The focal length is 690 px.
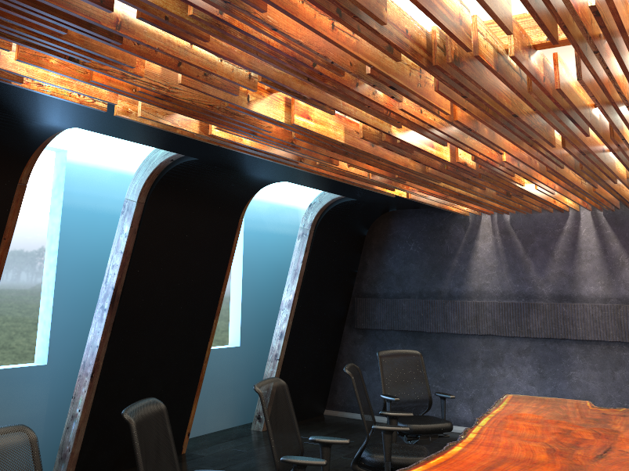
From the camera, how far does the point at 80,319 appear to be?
7.58 meters

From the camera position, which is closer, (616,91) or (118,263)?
(616,91)

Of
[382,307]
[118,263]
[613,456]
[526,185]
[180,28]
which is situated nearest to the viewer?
[180,28]

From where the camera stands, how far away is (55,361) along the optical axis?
23.9 ft

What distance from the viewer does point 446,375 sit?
1015cm

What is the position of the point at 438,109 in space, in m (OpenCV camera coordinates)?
(0.74, -0.75, 4.08)

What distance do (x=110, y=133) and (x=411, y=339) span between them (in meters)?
6.33

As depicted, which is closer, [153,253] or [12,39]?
[12,39]

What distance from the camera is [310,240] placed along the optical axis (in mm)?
9586

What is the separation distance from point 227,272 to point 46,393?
2.28m

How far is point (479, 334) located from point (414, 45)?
731cm

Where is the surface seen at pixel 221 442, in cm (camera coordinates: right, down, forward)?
(-115, 251, 893)

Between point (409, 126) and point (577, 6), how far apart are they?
6.36ft

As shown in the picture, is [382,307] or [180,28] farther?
[382,307]

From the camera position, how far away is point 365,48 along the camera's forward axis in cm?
319

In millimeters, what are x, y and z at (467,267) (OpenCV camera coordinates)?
(2167, 428, 10081)

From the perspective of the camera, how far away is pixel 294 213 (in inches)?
449

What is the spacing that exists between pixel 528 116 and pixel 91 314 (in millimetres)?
5284

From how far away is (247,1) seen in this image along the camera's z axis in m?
2.51

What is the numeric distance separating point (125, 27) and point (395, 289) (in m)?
8.18

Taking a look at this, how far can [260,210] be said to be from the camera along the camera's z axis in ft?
34.7

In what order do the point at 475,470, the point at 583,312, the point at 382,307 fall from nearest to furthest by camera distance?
the point at 475,470 → the point at 583,312 → the point at 382,307

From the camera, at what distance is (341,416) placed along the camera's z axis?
35.8ft
